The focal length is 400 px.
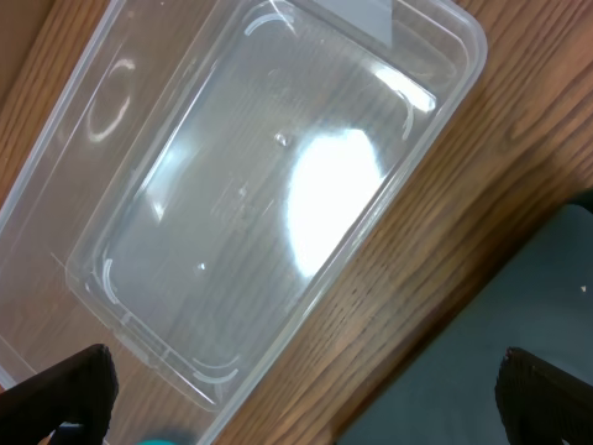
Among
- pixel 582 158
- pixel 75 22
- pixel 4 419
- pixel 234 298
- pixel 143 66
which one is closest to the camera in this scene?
pixel 4 419

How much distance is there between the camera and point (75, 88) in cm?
23.1

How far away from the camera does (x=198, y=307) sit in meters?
0.33

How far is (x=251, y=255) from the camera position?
31.5 centimetres

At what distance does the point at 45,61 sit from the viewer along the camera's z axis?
1.176ft

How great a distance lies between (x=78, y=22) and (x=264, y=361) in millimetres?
328

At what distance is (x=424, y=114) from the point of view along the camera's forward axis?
0.900 feet

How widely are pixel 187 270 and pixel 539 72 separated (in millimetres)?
294

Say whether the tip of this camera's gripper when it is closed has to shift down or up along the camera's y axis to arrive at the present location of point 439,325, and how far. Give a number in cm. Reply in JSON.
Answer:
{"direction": "down", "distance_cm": 4.0}

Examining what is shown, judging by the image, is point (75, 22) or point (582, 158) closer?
point (582, 158)

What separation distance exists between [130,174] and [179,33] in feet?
0.39

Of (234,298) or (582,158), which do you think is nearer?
(582,158)

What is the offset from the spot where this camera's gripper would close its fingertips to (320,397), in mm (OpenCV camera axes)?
(17, 101, 216)

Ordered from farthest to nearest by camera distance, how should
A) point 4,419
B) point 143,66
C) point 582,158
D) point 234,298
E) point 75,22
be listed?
point 75,22, point 234,298, point 143,66, point 582,158, point 4,419

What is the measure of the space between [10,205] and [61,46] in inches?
7.24

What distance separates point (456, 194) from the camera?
0.906ft

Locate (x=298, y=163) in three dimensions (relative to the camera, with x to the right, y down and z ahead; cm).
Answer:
(0.2, -4.4, 30.1)

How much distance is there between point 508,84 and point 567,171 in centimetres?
6.9

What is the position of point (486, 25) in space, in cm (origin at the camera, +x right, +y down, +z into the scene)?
(12.7, -13.2, 26.4)

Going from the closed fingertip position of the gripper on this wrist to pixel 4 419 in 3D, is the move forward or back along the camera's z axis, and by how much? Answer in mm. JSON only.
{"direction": "back", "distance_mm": 33}

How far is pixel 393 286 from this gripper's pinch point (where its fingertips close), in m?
0.21

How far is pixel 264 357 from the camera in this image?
31.8 cm

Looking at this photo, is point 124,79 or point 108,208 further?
point 108,208

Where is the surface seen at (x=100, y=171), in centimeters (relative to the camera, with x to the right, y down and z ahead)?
(-15.1, -4.0, 31.2)

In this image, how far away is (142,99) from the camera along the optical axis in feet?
0.99

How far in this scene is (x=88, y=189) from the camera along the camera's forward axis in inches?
12.19

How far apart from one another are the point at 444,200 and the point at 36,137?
0.36 m
